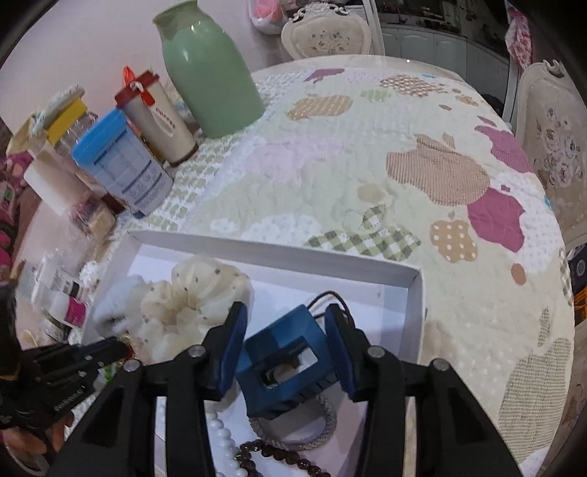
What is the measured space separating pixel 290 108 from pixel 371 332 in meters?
0.377

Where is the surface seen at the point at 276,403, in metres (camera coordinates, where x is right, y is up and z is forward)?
(-0.003, -0.085, 0.104)

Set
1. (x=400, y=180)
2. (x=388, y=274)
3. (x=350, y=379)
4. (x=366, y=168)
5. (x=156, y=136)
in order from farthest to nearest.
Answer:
(x=156, y=136), (x=366, y=168), (x=400, y=180), (x=388, y=274), (x=350, y=379)

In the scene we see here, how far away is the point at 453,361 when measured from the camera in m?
0.111

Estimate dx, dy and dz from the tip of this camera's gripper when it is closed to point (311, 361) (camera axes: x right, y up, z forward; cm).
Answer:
(1.9, -4.1, 1.4)

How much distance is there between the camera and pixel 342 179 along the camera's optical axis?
22.1 centimetres

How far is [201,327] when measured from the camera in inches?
5.90

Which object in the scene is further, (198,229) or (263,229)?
(198,229)

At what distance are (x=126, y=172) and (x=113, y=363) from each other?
256 millimetres

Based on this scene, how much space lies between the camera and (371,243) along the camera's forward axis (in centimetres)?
17.7

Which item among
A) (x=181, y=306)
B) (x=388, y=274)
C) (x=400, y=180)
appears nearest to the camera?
(x=388, y=274)

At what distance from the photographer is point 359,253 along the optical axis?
0.177 metres

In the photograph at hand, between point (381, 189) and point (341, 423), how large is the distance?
0.205m

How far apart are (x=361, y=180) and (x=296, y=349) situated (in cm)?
17.3

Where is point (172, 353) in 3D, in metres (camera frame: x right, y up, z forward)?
(-0.086, -0.079, 0.146)

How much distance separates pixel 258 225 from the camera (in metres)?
0.225

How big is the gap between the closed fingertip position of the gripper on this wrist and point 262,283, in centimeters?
6.2

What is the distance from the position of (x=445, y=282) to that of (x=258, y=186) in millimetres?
217

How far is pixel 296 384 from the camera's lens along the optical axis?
108 millimetres

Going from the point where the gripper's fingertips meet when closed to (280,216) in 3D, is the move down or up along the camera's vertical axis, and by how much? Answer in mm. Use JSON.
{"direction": "up", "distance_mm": 71}

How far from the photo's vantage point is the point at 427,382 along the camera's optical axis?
0.198 feet

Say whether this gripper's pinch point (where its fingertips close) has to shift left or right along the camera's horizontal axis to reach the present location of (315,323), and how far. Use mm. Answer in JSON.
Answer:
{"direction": "right", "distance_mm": 18}

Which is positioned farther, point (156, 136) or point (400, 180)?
point (156, 136)

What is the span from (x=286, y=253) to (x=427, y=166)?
0.185 metres

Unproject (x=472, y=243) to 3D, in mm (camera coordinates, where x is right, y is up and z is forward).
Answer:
(165, 7, 144)

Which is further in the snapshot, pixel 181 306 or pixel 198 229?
pixel 198 229

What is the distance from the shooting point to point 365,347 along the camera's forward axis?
0.268ft
